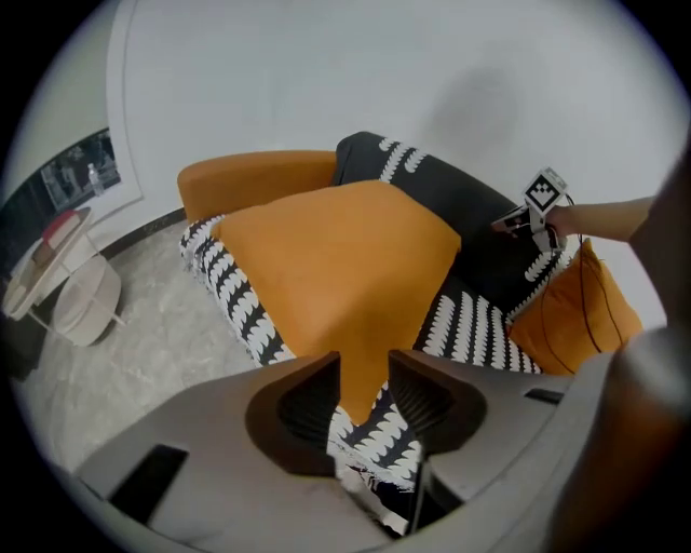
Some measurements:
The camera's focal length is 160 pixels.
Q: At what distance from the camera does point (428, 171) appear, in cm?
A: 43.4 centimetres
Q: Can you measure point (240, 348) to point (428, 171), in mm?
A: 884 millimetres
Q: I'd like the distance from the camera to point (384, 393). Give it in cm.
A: 21.0 centimetres
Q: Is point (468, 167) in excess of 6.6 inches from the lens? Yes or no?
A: Yes
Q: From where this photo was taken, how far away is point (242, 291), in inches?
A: 11.0 inches
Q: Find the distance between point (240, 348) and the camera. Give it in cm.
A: 49.6 centimetres
